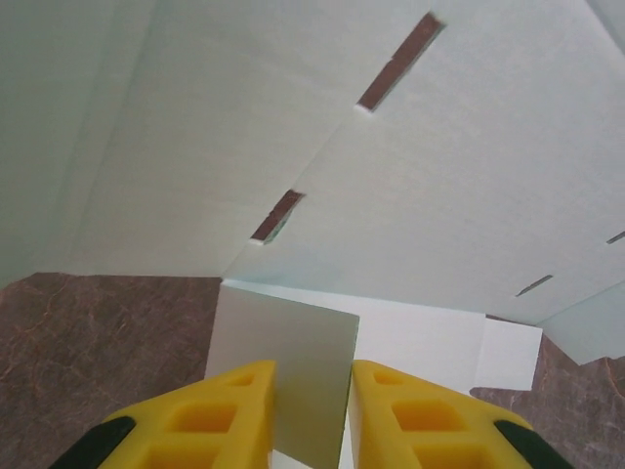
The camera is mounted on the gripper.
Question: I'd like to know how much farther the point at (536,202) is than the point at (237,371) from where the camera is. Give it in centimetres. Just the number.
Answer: 3.8

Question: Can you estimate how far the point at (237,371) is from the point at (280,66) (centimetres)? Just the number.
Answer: 6.1

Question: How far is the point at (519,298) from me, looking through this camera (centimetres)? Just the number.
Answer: 18.7

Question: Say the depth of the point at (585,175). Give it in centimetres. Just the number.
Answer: 11.3

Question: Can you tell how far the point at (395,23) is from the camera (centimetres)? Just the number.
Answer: 6.2

